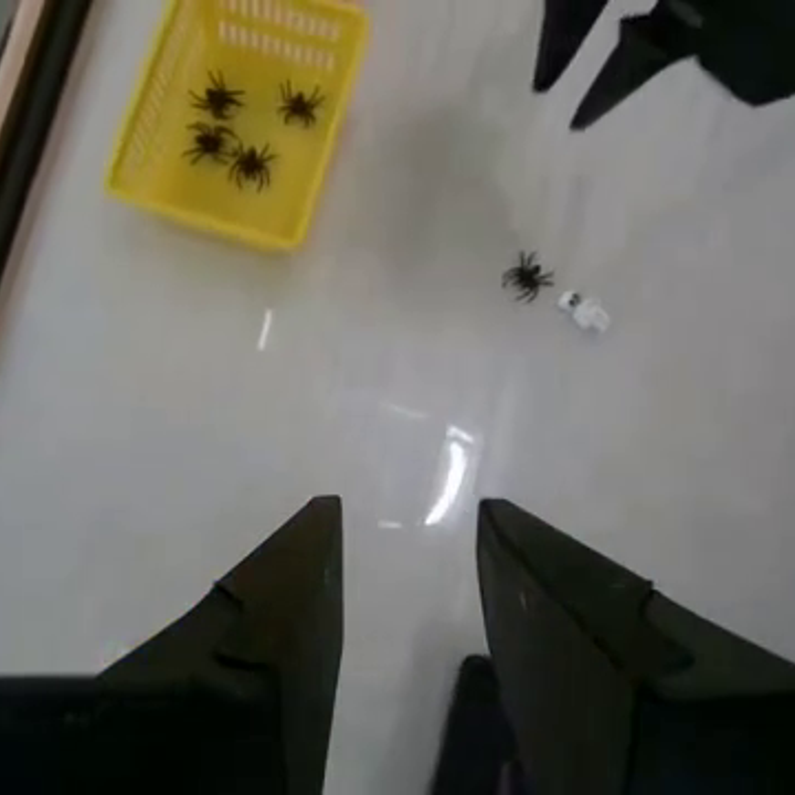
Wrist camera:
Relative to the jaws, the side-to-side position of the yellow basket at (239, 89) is 8.1 cm to the left.
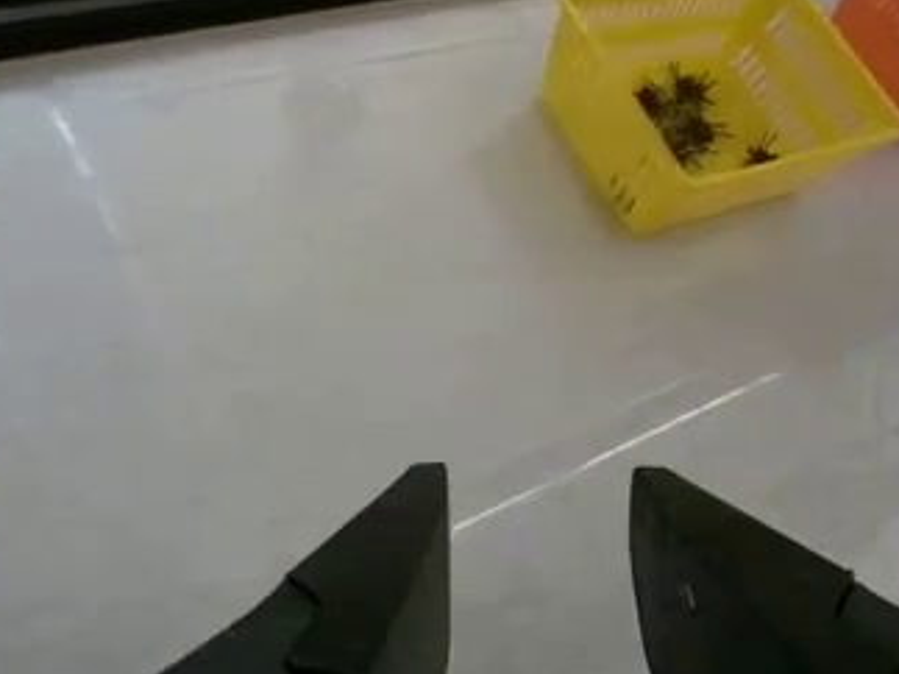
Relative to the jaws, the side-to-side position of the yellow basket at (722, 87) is 12.7 cm to the right.
